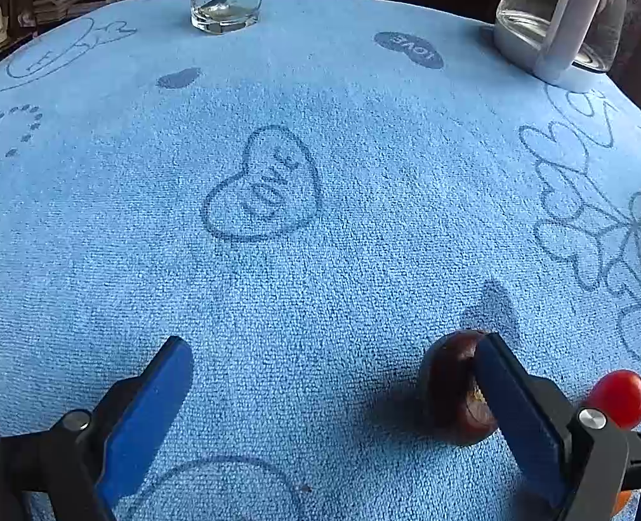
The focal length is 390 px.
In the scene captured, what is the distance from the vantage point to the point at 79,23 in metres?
0.306

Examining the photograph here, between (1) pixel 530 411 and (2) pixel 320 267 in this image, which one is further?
(2) pixel 320 267

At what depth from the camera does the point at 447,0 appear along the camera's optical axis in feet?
5.024

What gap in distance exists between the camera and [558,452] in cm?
6.3

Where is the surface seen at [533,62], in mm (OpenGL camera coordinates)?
(224, 205, -327)

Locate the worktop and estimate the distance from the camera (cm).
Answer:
(273, 296), 15.7 cm

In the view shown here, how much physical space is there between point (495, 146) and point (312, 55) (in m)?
0.162

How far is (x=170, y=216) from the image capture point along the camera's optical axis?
0.173m

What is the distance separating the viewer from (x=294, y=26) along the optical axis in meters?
0.325

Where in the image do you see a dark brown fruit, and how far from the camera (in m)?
(448, 394), 0.113 m

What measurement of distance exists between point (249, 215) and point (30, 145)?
0.517ft

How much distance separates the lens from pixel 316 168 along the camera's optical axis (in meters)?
0.204

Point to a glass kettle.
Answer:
(565,4)

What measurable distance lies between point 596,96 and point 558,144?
201 millimetres

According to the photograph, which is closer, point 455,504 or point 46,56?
point 455,504

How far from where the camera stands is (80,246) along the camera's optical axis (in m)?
0.156

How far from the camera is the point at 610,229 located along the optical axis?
0.204 meters

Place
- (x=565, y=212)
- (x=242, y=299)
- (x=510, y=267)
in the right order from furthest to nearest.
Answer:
(x=565, y=212), (x=510, y=267), (x=242, y=299)

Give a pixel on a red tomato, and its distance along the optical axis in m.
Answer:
(617, 397), 0.120 m

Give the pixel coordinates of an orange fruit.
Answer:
(622,502)

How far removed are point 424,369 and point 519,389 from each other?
42 millimetres

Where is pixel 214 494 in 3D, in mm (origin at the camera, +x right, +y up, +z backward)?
(-35, -78, -109)
